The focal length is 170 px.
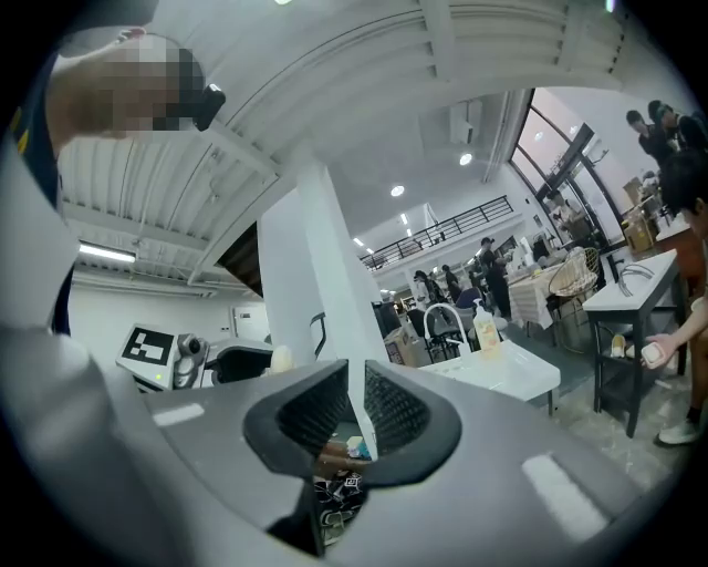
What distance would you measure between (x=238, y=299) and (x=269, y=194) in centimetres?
338.7

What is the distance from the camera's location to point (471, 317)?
120.5 cm

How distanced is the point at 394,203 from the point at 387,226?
3.249ft

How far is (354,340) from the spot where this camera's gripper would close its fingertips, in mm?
793

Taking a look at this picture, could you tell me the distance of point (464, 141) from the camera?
372.8 cm

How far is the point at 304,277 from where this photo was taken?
1.659m

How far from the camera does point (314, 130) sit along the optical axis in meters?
1.218

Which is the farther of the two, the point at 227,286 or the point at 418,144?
the point at 418,144

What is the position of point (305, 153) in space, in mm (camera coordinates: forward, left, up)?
(1240, 450, 1106)

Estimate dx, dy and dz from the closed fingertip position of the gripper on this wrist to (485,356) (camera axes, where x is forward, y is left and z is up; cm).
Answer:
(55.4, -63.8, -32.9)

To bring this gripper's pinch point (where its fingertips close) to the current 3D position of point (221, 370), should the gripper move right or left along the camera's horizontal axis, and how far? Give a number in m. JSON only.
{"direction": "left", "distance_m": 0.172}

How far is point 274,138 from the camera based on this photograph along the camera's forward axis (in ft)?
3.932

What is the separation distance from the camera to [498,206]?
16.125 feet

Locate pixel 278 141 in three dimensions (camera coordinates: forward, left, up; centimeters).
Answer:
(123.2, 74.6, 130.4)

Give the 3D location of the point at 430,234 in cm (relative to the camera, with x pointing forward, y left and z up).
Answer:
(631.1, -298.9, 179.6)

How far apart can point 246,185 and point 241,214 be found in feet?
1.089

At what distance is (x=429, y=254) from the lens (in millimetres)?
6024

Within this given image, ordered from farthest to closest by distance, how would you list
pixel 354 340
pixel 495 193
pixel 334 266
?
pixel 495 193
pixel 334 266
pixel 354 340

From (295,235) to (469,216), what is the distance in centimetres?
667.3

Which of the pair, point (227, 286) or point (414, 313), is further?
point (227, 286)

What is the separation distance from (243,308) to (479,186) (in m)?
9.138

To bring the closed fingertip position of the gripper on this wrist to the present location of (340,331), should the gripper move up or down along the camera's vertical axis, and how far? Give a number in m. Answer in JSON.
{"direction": "down", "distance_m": 0.239}

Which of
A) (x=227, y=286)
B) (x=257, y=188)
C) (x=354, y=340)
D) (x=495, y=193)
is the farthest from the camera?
(x=495, y=193)

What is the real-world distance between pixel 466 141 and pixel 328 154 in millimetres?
5204

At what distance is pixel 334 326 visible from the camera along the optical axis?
0.912 metres

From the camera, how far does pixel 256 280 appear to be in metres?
2.919

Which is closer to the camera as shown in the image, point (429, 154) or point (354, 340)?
point (354, 340)
